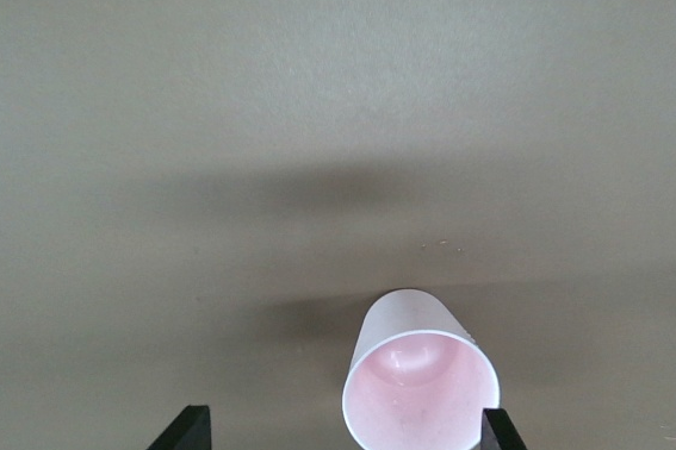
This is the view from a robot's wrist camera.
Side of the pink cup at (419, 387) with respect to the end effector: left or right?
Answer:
Right.
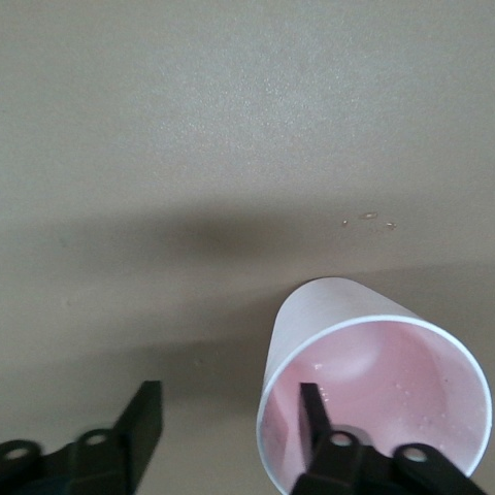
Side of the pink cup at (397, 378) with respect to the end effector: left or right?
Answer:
Right.
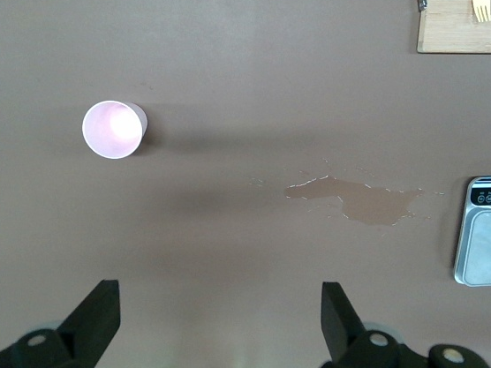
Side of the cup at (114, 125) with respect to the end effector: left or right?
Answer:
Left.
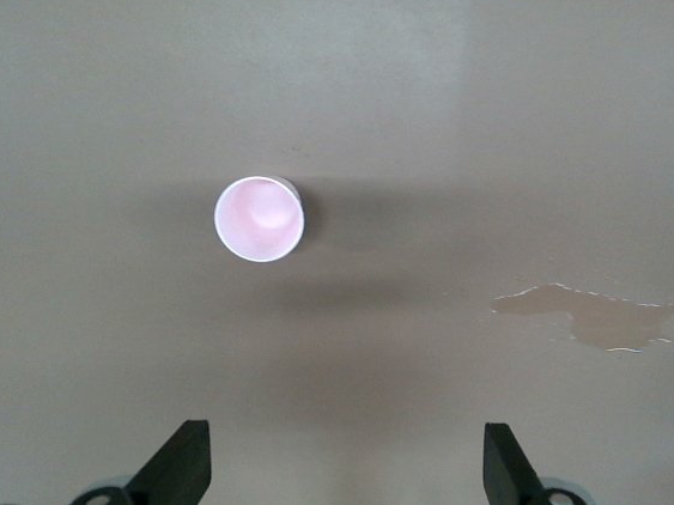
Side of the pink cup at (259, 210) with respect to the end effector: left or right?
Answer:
Left.
